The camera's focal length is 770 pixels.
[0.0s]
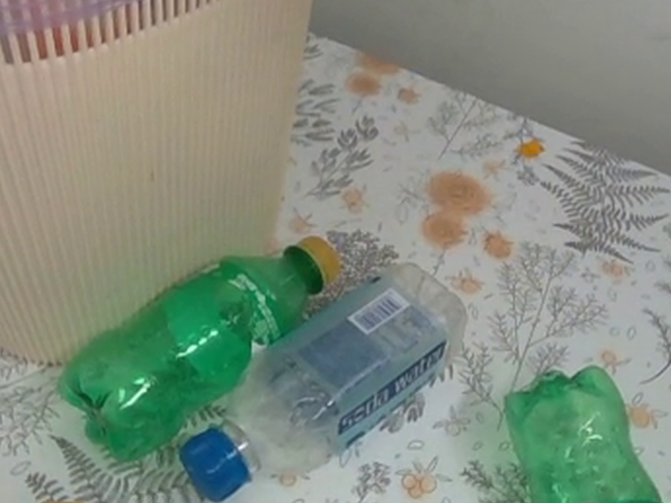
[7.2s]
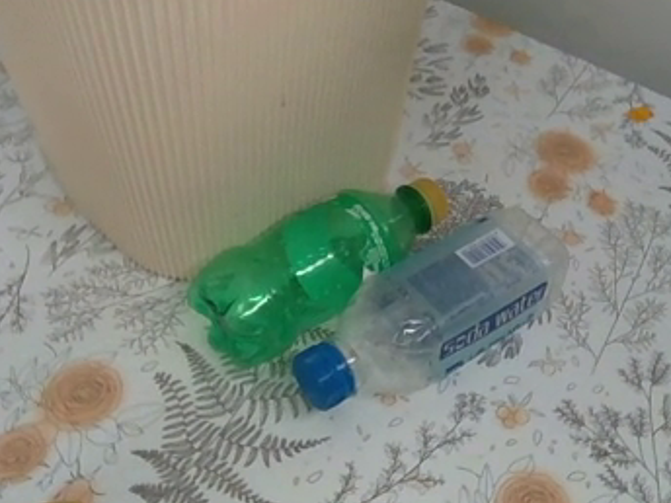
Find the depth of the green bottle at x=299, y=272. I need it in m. 0.400
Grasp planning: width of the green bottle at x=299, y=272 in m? 0.060
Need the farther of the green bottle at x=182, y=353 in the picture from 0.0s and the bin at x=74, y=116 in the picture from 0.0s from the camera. green bottle
